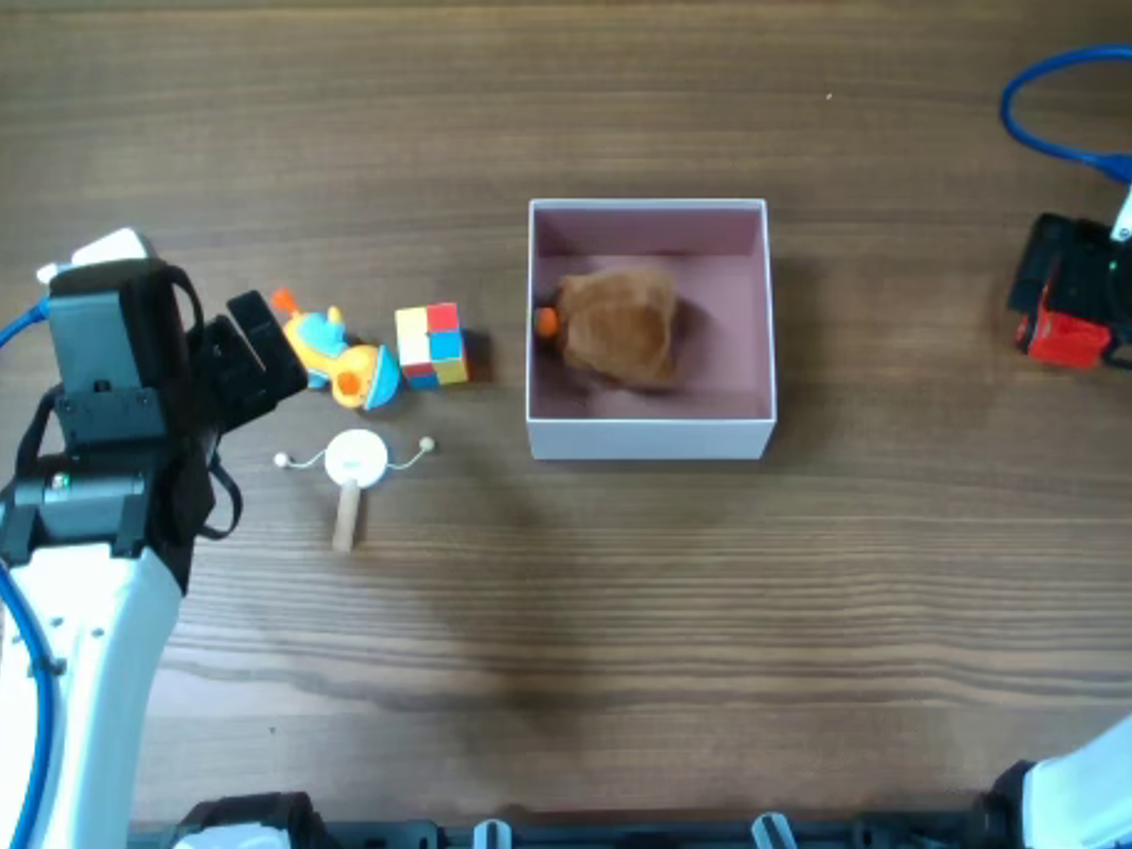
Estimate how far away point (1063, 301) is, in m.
0.764
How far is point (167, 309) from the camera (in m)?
0.575
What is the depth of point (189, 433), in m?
0.590
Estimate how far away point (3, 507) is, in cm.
52.7
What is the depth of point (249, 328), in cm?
70.4
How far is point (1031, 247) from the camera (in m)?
0.786
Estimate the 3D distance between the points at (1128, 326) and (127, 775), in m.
0.650
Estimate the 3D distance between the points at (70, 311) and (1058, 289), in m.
0.605
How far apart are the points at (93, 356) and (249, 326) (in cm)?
16.3
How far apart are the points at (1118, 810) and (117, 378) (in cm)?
54.5
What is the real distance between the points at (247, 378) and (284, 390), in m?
0.032
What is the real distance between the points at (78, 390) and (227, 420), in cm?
14.6
